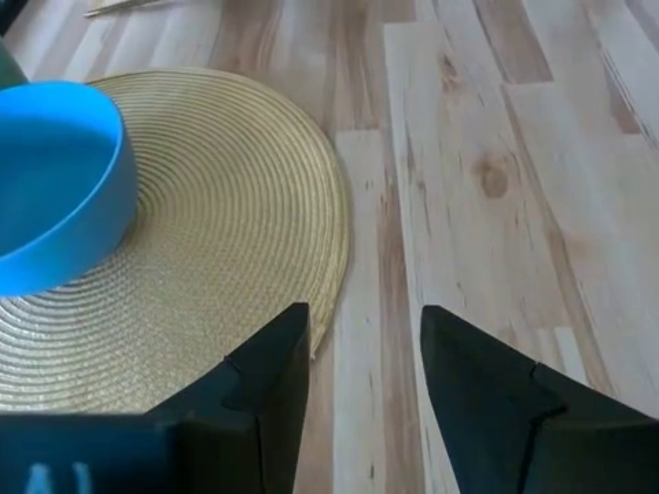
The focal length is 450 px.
> To aim at the round woven placemat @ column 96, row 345, must I shift up or down in what my camera sees?
Down.
> Does reaching the round woven placemat mean moving the hand left or right?
Left.
> how much left or right till im lined up with the bowl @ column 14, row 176
23.6 cm to the left.
> Advance the TCP 20 cm along its approach direction: would it remain short of the round woven placemat? Return a boolean.
False
